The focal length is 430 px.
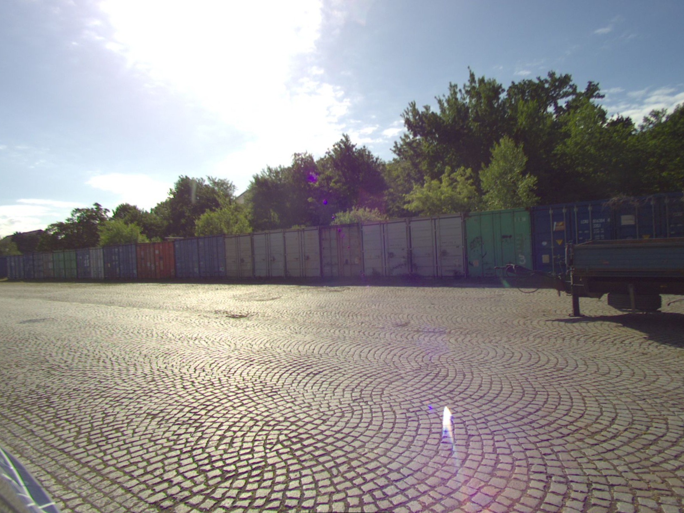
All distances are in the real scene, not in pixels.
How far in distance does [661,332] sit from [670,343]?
0.66 metres

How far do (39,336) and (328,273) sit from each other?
12.5 meters

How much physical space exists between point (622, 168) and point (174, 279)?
33642 mm

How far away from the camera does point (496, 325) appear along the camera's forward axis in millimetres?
7864

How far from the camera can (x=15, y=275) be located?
46025mm

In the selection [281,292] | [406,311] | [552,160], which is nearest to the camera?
[406,311]

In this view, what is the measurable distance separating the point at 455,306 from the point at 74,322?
10.0 metres

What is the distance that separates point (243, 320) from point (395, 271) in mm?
8901

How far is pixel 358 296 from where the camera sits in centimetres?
1386

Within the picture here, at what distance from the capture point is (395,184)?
4180 centimetres

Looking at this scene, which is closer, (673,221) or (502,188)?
(673,221)

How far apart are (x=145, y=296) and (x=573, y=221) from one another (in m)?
17.4

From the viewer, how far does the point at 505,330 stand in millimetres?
7428

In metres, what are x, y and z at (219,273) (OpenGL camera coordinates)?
(-7.30, -1.00, -25.55)

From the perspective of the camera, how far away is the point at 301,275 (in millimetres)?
21564

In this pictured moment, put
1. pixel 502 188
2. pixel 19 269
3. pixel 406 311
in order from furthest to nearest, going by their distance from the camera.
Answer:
1. pixel 19 269
2. pixel 502 188
3. pixel 406 311

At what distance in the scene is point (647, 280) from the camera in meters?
7.47

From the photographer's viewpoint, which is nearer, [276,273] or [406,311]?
[406,311]

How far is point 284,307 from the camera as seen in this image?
1274 cm

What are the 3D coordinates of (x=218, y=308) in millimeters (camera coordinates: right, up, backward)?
(-3859, -1591, -13427)

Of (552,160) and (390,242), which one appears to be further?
(552,160)

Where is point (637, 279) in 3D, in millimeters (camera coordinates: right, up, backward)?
(5741, -434, -8181)

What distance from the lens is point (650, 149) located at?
3448cm
